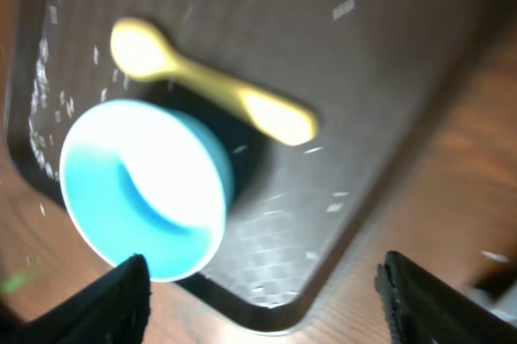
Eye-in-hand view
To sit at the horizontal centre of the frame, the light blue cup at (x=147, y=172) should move right.
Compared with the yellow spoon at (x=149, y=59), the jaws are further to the right in the image.
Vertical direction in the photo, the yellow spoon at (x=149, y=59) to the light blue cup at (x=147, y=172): down.
